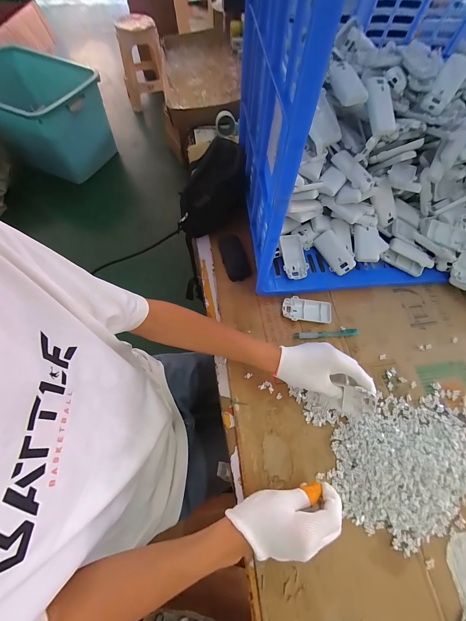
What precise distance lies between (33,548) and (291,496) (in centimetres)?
27.3

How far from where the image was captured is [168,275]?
1.044 m

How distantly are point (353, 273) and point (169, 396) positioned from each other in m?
0.462

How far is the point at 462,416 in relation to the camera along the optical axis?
0.414 metres

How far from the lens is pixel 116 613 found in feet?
0.875

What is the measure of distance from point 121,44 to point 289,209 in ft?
7.366

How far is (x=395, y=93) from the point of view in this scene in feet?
1.432

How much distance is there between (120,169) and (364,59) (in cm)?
160.8

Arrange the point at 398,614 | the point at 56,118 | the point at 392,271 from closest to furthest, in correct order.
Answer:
the point at 398,614
the point at 392,271
the point at 56,118

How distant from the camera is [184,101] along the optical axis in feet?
2.675

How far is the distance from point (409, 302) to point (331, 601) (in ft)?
1.633

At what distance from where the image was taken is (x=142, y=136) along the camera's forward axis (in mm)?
1739

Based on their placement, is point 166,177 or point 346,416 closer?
point 346,416

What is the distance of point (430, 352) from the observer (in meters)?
0.464

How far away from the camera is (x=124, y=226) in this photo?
1.550 m

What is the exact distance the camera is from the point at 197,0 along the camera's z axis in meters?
1.187

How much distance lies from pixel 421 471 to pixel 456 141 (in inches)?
22.12

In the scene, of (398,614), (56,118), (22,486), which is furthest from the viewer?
(56,118)

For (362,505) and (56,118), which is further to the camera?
(56,118)

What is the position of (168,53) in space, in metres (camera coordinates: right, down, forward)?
(-0.238, -0.952, 0.904)

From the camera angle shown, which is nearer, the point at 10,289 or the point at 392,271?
the point at 10,289

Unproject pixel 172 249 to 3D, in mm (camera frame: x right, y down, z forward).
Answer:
(-242, -241, 971)

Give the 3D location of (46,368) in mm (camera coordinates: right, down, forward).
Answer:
(-191, 60, 251)
